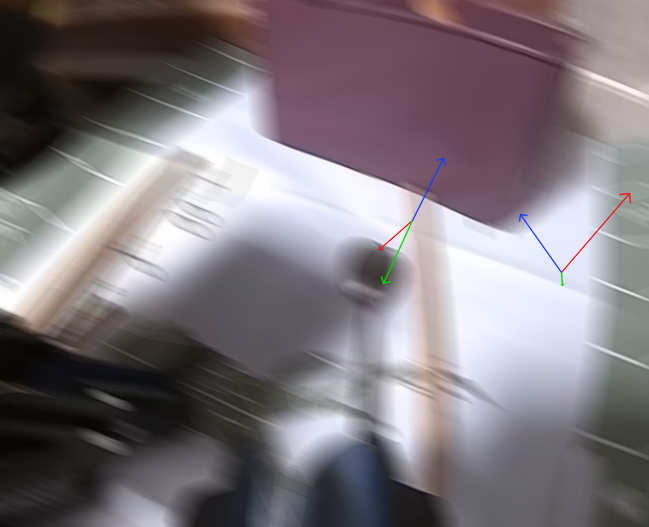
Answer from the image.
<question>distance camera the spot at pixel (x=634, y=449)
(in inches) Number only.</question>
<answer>6.5</answer>
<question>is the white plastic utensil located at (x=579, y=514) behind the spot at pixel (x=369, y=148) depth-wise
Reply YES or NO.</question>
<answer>NO</answer>
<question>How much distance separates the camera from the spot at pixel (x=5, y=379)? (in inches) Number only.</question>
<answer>5.4</answer>
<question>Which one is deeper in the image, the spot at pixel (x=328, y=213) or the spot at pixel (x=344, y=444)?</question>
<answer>spot at pixel (x=328, y=213)</answer>
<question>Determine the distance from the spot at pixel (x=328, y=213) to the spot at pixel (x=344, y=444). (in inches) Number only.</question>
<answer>5.8</answer>
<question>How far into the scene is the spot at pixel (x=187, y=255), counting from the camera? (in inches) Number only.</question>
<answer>9.7</answer>
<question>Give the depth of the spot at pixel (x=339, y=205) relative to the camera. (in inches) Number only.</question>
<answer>10.8</answer>
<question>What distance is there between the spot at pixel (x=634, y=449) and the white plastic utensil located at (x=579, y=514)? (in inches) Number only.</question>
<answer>1.7</answer>
